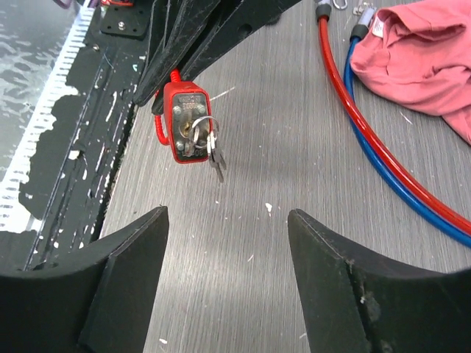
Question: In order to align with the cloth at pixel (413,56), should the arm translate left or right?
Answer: right

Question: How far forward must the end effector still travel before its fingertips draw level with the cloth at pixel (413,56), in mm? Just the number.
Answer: 341

